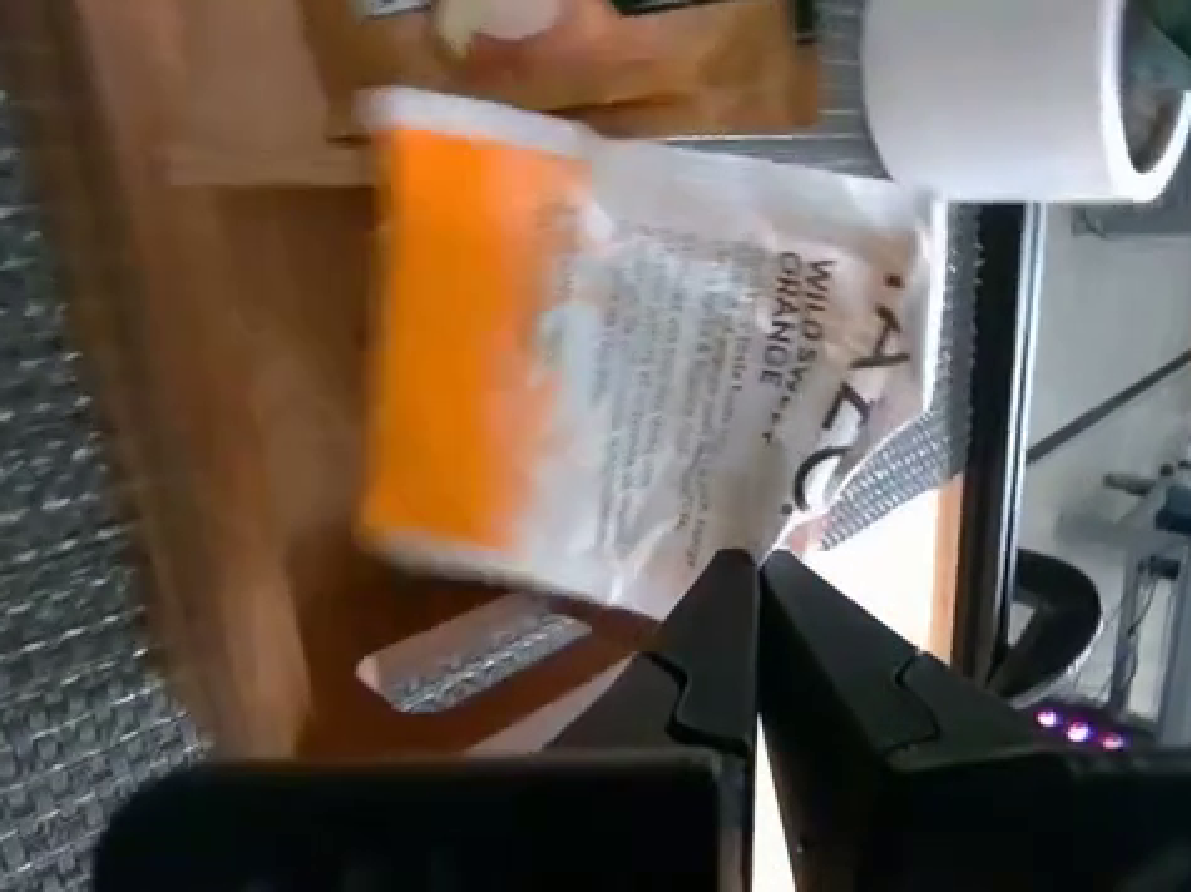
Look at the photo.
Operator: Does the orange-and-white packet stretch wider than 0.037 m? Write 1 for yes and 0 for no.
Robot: 1
